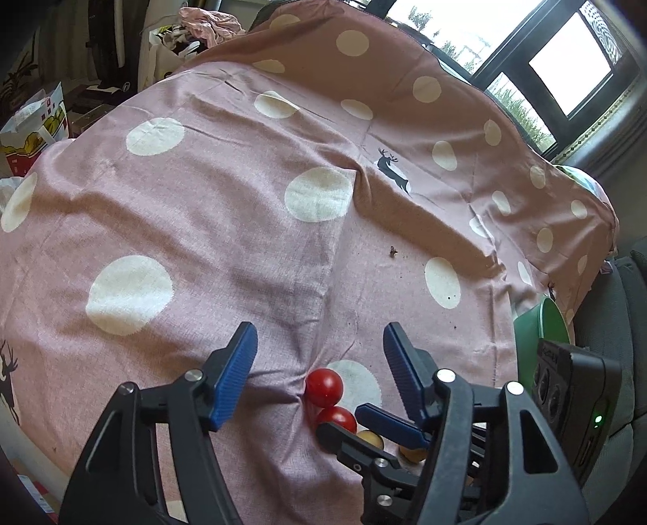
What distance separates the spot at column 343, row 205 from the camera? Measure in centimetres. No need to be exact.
22
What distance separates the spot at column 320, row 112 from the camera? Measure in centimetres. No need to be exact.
34
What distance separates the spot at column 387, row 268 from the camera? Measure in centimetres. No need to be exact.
25
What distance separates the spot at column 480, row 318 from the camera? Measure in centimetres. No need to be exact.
27
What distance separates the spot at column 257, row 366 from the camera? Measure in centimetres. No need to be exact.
13
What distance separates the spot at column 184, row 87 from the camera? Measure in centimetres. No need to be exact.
23
